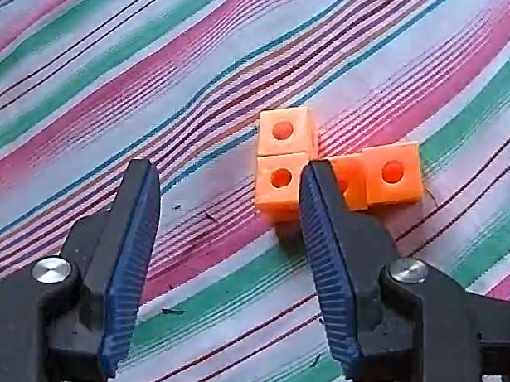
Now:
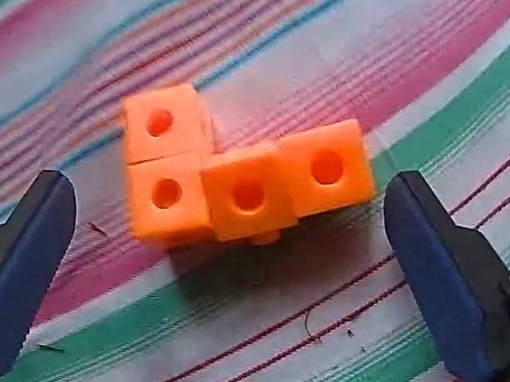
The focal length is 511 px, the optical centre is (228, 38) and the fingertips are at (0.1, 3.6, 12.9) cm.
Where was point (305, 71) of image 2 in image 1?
[359, 97]
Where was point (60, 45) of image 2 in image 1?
[173, 90]
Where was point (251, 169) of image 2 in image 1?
[340, 168]
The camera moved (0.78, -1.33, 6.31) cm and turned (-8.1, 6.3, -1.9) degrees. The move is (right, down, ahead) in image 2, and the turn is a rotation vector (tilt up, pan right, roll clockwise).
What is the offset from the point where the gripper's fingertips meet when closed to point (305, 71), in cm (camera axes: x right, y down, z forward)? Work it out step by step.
Match in image 1: (359, 97)
Lens distortion: small
With the camera's turn undone = (359, 97) rotated by (8.1, -6.3, 1.9) degrees = (299, 27)
Parallax in y = 27 - 71 = -44 px
Pixels from centre = 27 - 38 = -11 px
Depth = (focal length × move down - pixels from centre × move ahead) / parallax = (511 × (-1.33) - (-11) × 6.31) / (-44) = (-679.63 - (-69.41)) / (-44) = -610.22 / (-44) = 13.9 cm
Right of the camera = (x - centre x) × depth / focal length = (305 - 228) × 13.9 / 511 = 2.1 cm
Down from the camera = (y - centre y) × depth / focal length = (71 - 38) × 13.9 / 511 = 0.9 cm
From the fingertips = (right, down, depth) - fingertips = (2.1, 0.9, 13.9) - (0.1, 3.6, 12.9) = (2.0, -2.7, 1.0) cm
Would the fingertips close on that exact spot? no
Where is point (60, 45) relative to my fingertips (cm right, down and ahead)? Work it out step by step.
Match in image 1: (173, 90)
Lens distortion: too large to triangulate
Depth ≈ 17.3 cm
Right of the camera ≈ -5.9 cm
Down from the camera ≈ 0.2 cm
From the fingertips = (right, down, depth) - fingertips = (-5.9, 0.2, 17.3) - (0.1, 3.6, 12.9) = (-6.0, -3.4, 4.4) cm
Would the fingertips close on that exact spot? no
